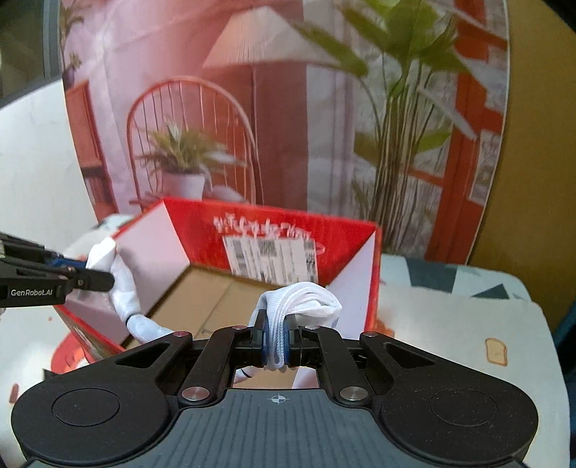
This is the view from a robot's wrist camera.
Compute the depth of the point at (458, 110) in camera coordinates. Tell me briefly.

The camera is separated from the point at (458, 110) by 35.7 centimetres.

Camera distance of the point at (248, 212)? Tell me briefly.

The point at (248, 212) sits 34.2 centimetres from the camera.

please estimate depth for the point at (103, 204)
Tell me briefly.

Looking through the camera, the point at (103, 204) is about 87.1 centimetres away.

